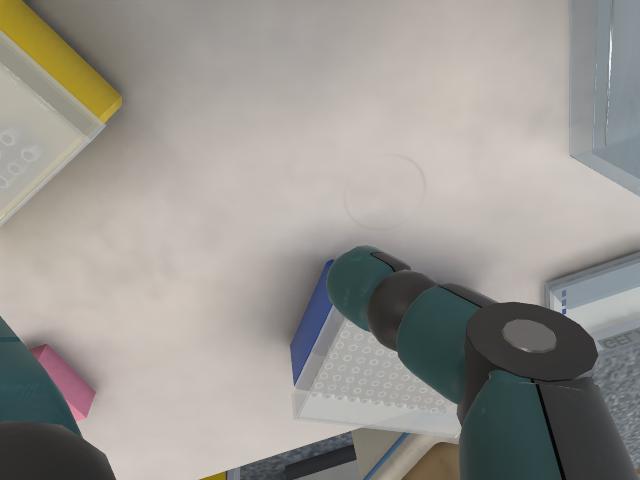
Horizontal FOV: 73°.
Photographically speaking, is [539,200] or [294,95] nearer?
[294,95]

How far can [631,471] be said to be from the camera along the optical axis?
8.2 centimetres

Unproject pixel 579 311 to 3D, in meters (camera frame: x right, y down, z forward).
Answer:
(0.200, 0.055, 0.331)

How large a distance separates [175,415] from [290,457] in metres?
1.805

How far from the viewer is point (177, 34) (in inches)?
8.04

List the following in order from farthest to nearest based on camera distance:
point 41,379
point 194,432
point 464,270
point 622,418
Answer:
1. point 622,418
2. point 194,432
3. point 464,270
4. point 41,379

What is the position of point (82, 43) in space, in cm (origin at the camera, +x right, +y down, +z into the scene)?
(-11.1, -9.2, 20.1)

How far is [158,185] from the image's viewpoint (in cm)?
24.3

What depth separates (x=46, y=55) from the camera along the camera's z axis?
17.6 centimetres

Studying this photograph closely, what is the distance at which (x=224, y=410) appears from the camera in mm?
351

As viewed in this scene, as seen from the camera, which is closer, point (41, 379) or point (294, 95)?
point (41, 379)

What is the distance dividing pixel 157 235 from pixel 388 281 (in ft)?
0.547

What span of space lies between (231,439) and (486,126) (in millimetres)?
320

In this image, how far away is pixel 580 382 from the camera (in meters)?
0.099

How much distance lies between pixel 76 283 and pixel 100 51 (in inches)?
5.60

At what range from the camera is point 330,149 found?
0.245 m

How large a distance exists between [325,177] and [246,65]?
7.5cm

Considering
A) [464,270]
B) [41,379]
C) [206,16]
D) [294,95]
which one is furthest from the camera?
[464,270]

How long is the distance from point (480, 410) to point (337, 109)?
0.176 m

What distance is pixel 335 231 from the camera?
0.274 meters

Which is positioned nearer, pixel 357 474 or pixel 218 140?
pixel 218 140

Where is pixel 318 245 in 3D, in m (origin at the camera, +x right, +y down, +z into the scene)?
(-0.001, 0.004, 0.278)

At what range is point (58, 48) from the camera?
0.618 feet
